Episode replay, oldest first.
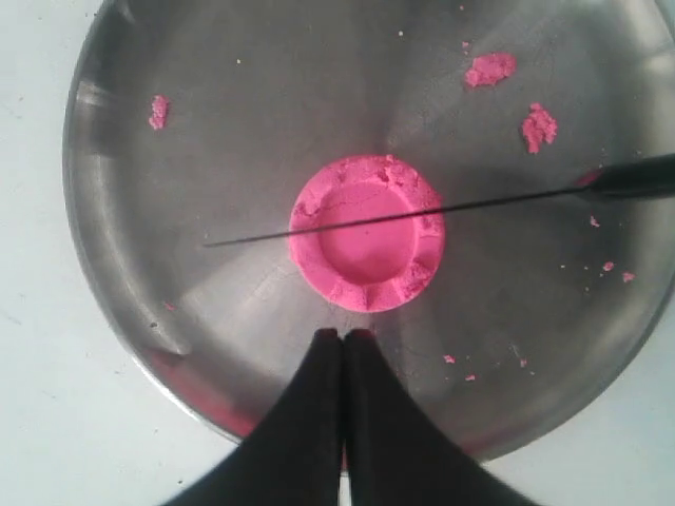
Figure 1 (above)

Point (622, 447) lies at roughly 22 cm from the camera.
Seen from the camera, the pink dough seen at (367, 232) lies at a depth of 20 cm.
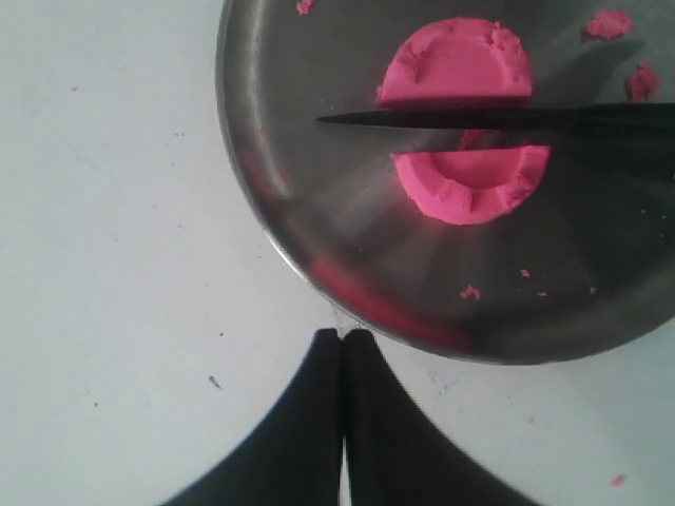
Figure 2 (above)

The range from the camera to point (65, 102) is 27 cm.
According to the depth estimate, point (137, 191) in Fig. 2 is 26 cm from the camera.
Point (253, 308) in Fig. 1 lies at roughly 23 cm from the camera.
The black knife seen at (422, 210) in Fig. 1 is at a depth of 20 cm.
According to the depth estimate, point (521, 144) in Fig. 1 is 22 cm from the camera.
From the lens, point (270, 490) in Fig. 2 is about 6 cm away.
